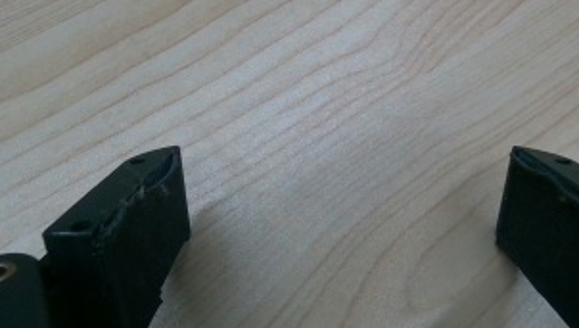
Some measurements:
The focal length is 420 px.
(1) Let me know the depth of point (493, 104).
[1] 11.6 cm
[2] 5.4 cm
Solution: [1]
(2) Camera-wise, point (14, 68) or point (255, 225), which is closer?
[1] point (14, 68)
[2] point (255, 225)
Solution: [2]
(3) How much more remote from the camera is point (12, 85) than point (526, 305)?
[1] 5.5 cm
[2] 3.7 cm
Solution: [2]
